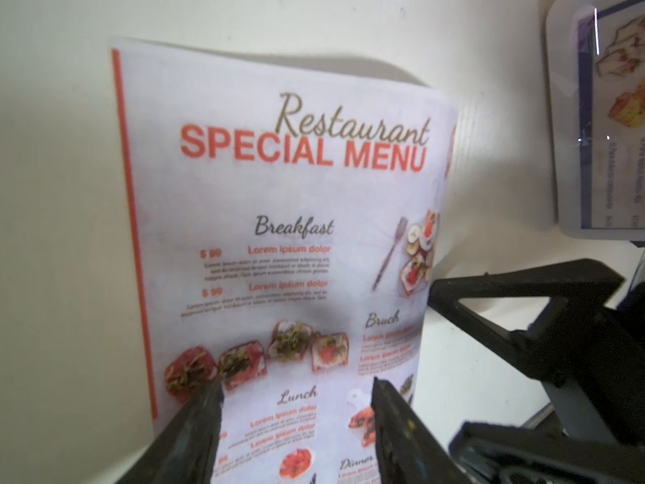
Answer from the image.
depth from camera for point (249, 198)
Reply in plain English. Point (249, 198) is at a depth of 8.7 cm.
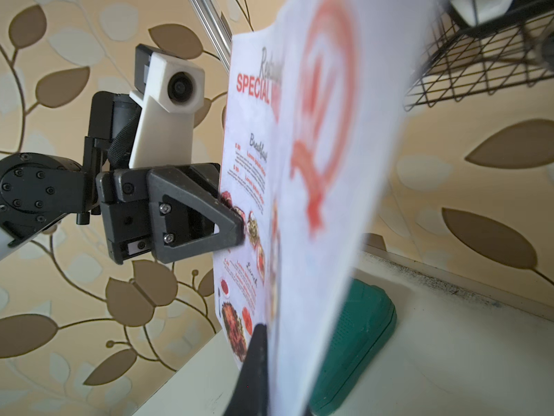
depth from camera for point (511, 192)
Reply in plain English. Point (511, 192) is at a depth of 28.8 cm.
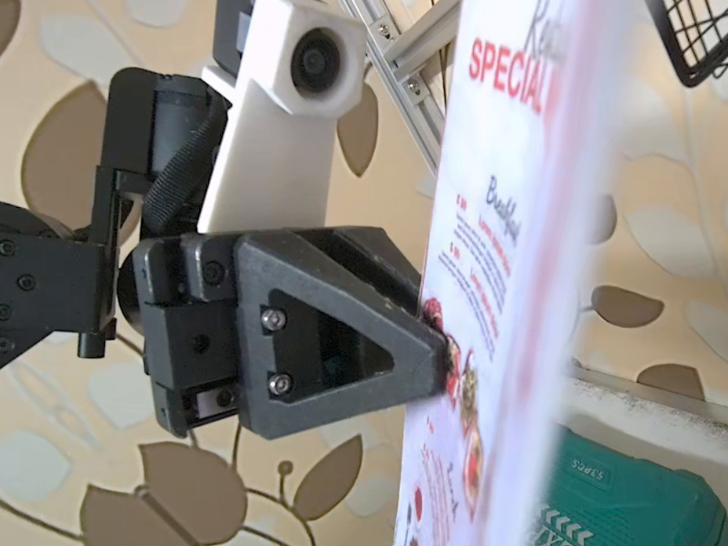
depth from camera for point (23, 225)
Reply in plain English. Point (23, 225) is at a depth of 25.9 cm.
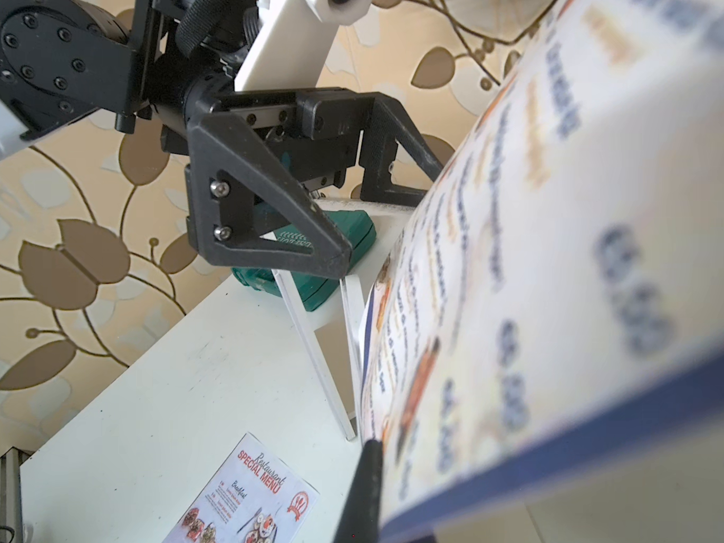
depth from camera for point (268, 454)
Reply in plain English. Point (268, 454) is at a depth of 42.2 cm.
